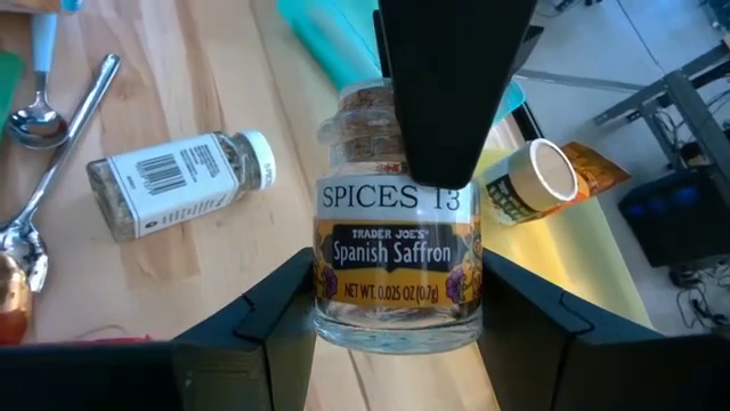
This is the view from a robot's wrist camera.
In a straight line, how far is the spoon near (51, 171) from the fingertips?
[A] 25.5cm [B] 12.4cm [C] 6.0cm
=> A
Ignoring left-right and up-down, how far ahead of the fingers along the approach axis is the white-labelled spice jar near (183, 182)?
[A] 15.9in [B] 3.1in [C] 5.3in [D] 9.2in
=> C
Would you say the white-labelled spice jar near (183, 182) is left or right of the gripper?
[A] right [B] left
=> B
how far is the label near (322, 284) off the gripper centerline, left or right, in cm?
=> left 2.0cm
